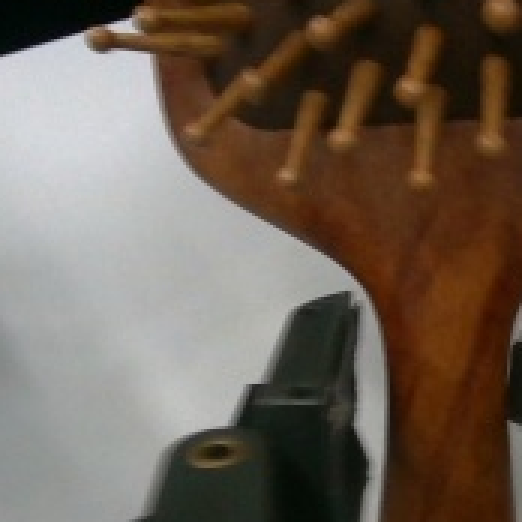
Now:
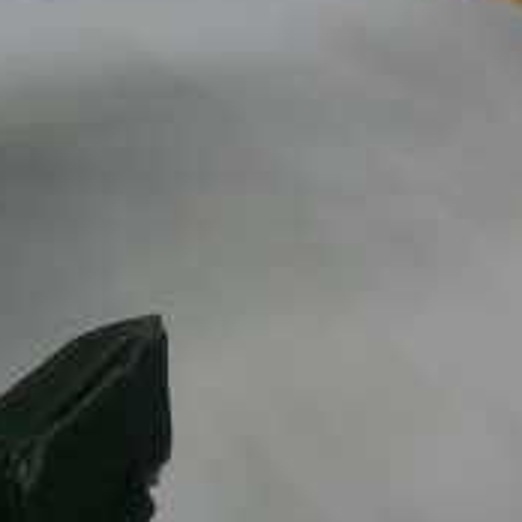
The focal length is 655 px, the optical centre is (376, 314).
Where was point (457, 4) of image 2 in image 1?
hidden
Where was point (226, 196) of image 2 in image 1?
[291, 274]
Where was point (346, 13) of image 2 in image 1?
hidden
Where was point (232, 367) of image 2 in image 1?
hidden
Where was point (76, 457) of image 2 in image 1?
on the gripper
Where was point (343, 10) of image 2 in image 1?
hidden
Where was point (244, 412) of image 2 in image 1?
out of view
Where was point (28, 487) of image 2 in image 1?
on the gripper
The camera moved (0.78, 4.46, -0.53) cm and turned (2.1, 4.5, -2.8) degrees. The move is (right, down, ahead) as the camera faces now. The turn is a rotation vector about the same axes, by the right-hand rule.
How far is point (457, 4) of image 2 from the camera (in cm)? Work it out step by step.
Match in image 1: hidden, so can't triangulate
Depth ≈ 49.1 cm
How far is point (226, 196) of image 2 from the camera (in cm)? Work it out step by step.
Match in image 1: (291, 274)
Lens distortion: small
Without the rotation = (291, 274) rotated by (-2.1, -4.5, 2.8) degrees = (240, 292)
Parallax in y = 292 − 196 = 96 px
Pixels from centre = 292 − 314 = -22 px
Depth = (focal length × move down − pixels from centre × move ahead) / parallax = (655 × 4.46 − (-22) × (-0.53)) / 96 = (2921.3 − 11.66) / 96 = 2909.64 / 96 = 30.3 cm
